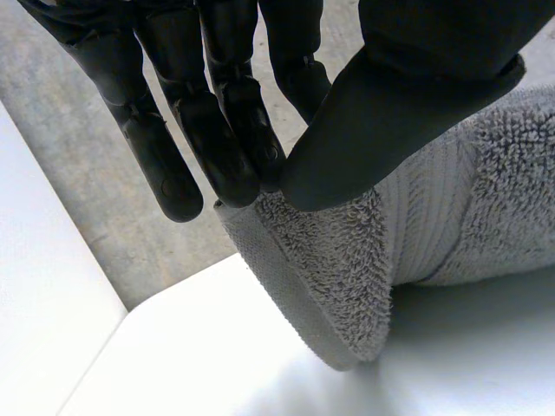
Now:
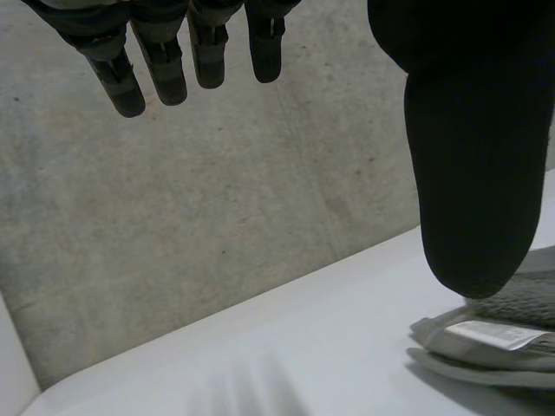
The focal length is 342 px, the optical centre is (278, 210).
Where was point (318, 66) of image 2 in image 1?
out of view
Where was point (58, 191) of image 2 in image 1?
[109, 125]
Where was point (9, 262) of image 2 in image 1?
[77, 199]
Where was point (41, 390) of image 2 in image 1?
[127, 310]
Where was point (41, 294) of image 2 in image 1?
[111, 226]
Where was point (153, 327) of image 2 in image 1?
[218, 250]
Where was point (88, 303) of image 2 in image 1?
[155, 232]
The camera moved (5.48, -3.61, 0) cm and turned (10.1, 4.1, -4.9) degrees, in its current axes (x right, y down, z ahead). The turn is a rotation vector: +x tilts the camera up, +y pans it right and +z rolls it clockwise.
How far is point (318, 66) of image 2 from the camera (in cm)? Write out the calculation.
Match in image 1: out of view, so can't triangulate
Estimated depth ≈ 68.2 cm
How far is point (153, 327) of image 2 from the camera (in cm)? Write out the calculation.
Match in image 1: (218, 250)
Lens distortion: small
Corrected for the turn = (218, 250) rotated by (-10.1, -4.1, 4.9) degrees = (184, 307)
Parallax in x = 184 − 153 = 31 px
Pixels from centre = 184 − 278 = -94 px
Depth = (focal length × move right − pixels from centre × move ahead) / parallax = (342 × 5.48 − (-94) × 0) / 31 = (1874.16 − 0) / 31 = 1874.16 / 31 = 60.5 cm
